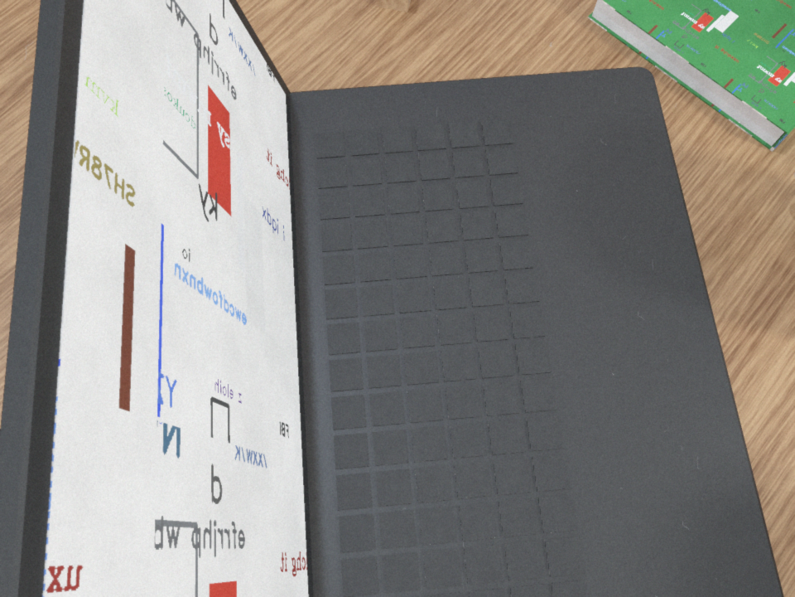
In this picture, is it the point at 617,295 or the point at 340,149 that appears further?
the point at 340,149

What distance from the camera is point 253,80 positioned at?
361 mm

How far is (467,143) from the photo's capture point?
41.2 centimetres

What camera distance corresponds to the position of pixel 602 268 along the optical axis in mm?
388

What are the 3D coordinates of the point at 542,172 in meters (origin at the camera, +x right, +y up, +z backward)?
(0.080, 0.070, -0.407)

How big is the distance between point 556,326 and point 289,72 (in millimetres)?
222

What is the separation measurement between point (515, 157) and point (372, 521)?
210 millimetres

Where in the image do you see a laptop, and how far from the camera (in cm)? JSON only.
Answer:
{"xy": [357, 333], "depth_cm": 37.4}

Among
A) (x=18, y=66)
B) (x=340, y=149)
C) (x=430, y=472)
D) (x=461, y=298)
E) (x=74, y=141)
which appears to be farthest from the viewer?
(x=18, y=66)

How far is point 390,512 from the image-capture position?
1.128 ft

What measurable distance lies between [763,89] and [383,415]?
0.286 m

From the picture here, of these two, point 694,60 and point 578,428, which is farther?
point 694,60

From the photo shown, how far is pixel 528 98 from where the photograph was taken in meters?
0.424

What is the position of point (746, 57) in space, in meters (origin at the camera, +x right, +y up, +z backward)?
(0.203, 0.140, -0.425)

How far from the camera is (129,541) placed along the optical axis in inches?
7.70

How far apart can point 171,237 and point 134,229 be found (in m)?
0.023

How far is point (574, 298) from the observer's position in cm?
38.2

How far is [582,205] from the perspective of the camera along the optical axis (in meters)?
0.400
